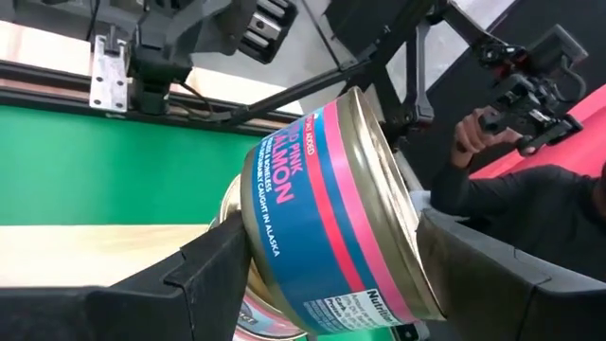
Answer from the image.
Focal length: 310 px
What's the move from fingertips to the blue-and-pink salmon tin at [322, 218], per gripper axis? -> Left: 0.5 centimeters; up: 1.4 centimeters; back: 2.0 centimeters.
